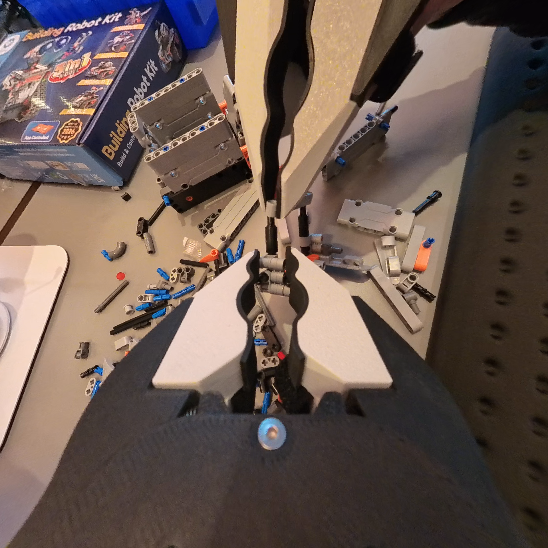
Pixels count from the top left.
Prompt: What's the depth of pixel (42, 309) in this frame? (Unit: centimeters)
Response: 25.1 cm

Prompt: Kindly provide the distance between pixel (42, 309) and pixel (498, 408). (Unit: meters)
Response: 0.399 m

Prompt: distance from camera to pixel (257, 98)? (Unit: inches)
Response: 4.4 in

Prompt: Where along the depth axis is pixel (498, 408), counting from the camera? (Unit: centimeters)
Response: 12.8 cm

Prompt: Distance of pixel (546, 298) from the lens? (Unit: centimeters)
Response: 13.8 cm

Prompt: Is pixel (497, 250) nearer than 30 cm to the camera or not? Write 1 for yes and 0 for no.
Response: 1

